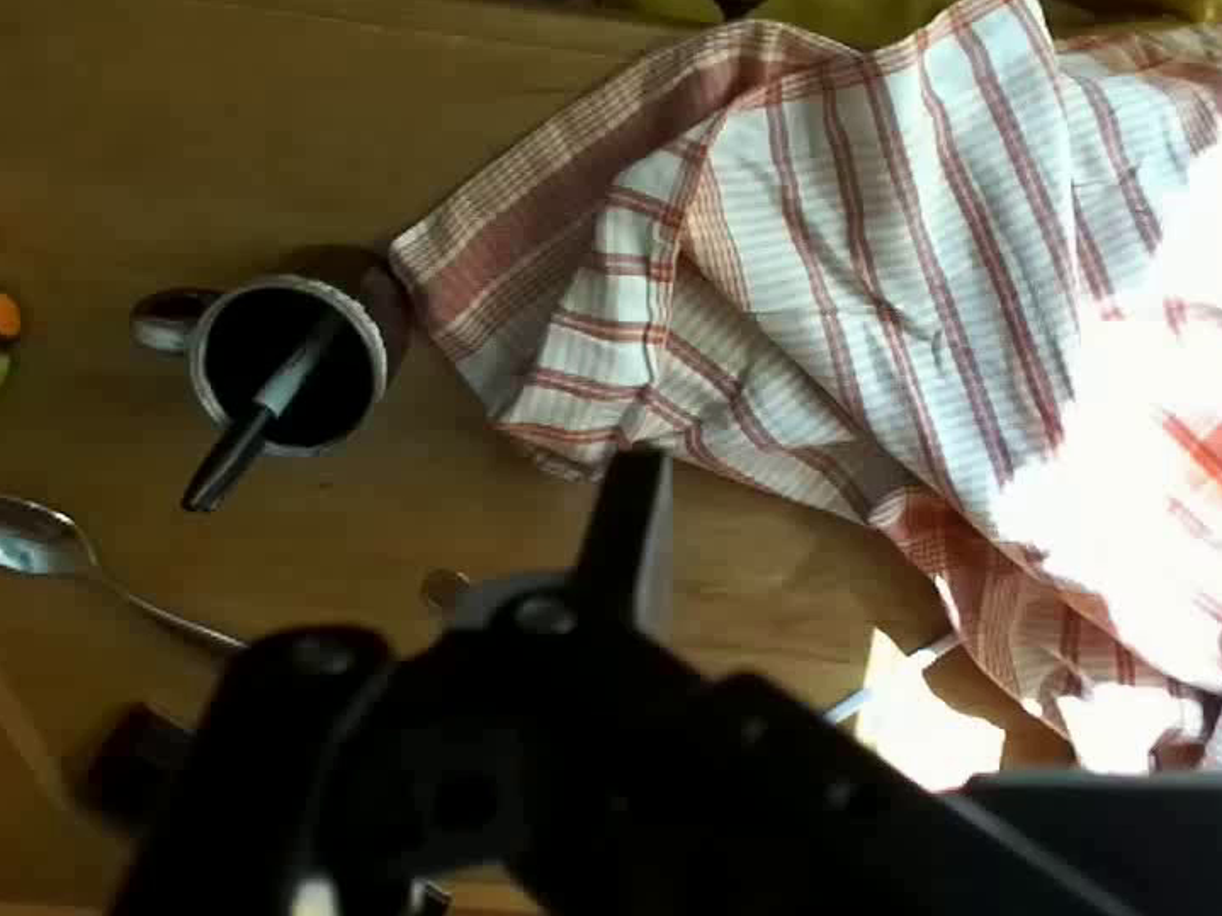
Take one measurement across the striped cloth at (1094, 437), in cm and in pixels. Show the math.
Real size ≈ 34.8 cm
Edges: (1045, 717), (1166, 32)
Size in the image = √((1166 − 1045)² + (717 − 32)²) = 696 px
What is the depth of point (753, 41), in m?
0.537
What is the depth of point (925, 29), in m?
0.530
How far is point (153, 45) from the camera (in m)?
0.532
